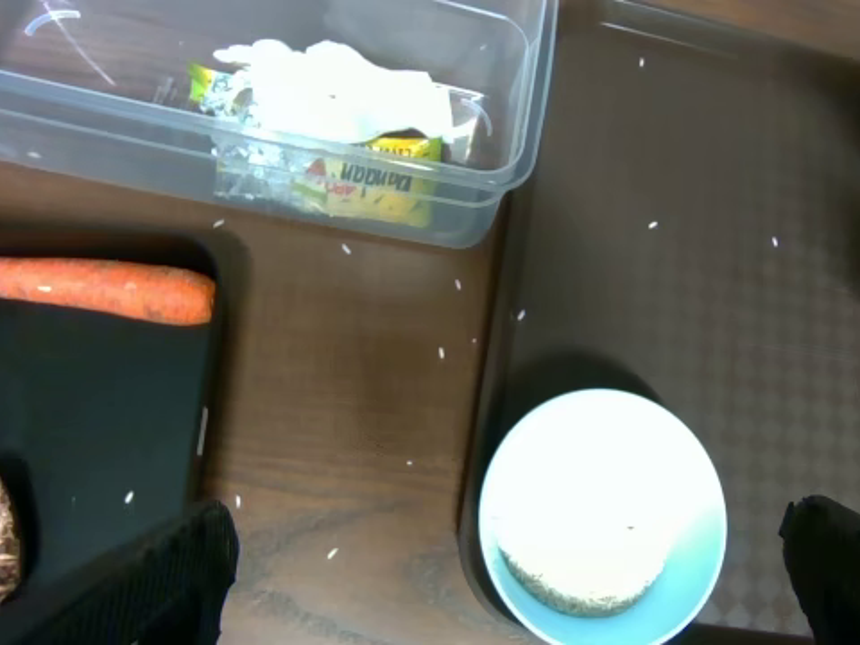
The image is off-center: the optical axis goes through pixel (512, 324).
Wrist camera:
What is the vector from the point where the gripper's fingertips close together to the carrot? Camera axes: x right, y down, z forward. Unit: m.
-0.170, -0.047, 0.185

